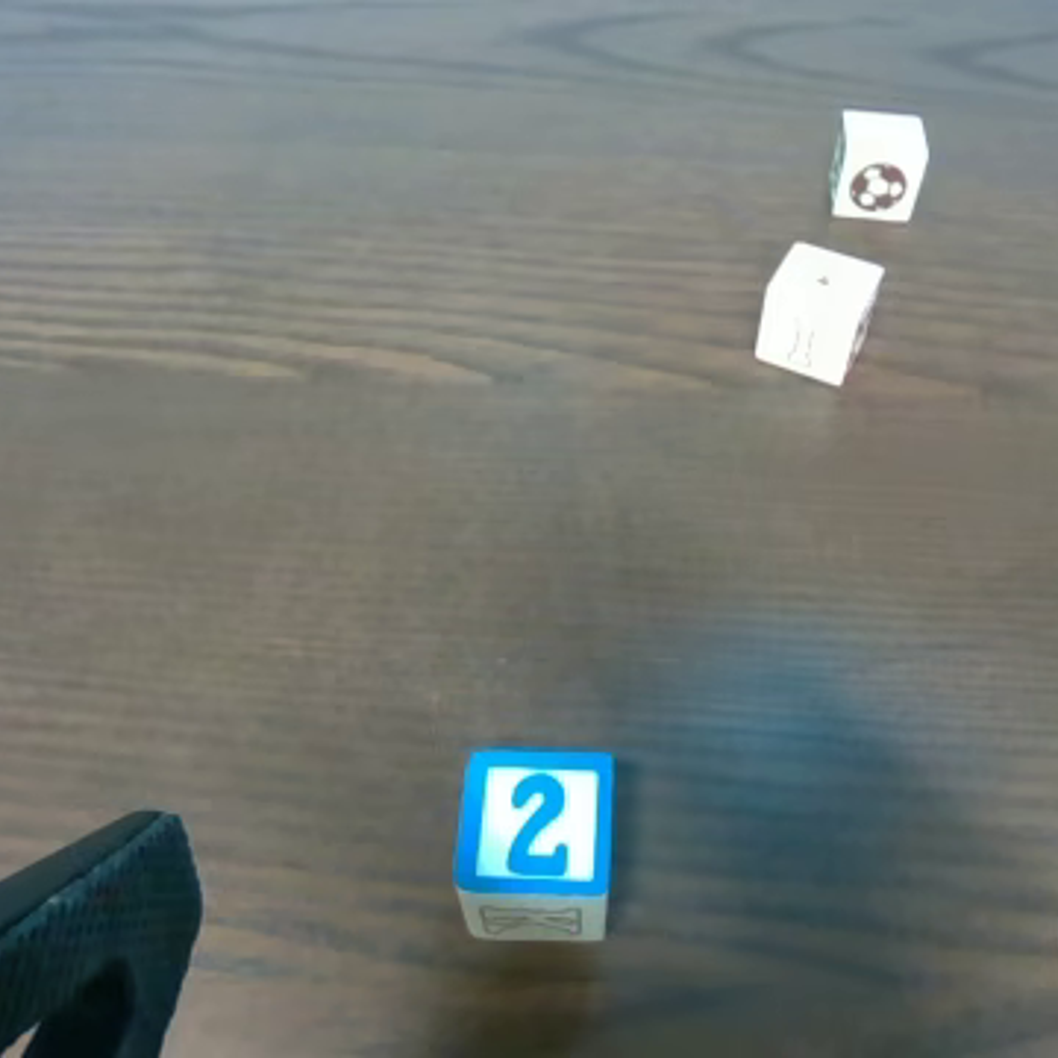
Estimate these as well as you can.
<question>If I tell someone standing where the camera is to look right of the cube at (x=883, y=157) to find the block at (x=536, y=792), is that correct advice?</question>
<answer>no</answer>
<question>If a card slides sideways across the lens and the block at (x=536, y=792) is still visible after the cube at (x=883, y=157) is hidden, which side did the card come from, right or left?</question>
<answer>right</answer>
